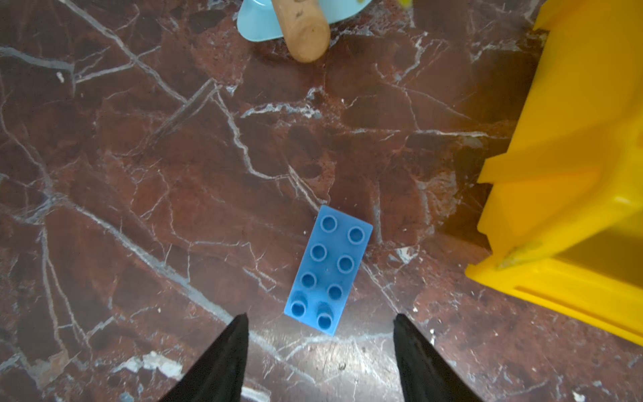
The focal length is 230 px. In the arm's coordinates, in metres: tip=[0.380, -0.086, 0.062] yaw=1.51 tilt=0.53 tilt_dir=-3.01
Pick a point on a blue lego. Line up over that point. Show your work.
Blue lego: at (328, 270)
Where the gripper would land: (324, 298)
Offset right in the image: about 0.002 m
Offset up in the image: about 0.015 m
Image right, in the arm's axes = (cos(yaw), sin(yaw)) = (cos(1.51), sin(1.51)) = (0.061, 0.998)
Image up, in the arm's axes = (-sin(yaw), cos(yaw)) = (-0.998, 0.061)
Move = offset right * image right + offset up * image up = 0.002 * (0.061, 0.998) + 0.015 * (-0.998, 0.061) = (-0.015, 0.003) m
Goal = tip + move = (0.380, -0.086) + (-0.015, 0.003) = (0.365, -0.083) m
Length of the move = sqrt((-0.015)^2 + 0.003^2) = 0.015 m
Lined up already (within 0.02 m)? 0.015 < 0.02, so yes
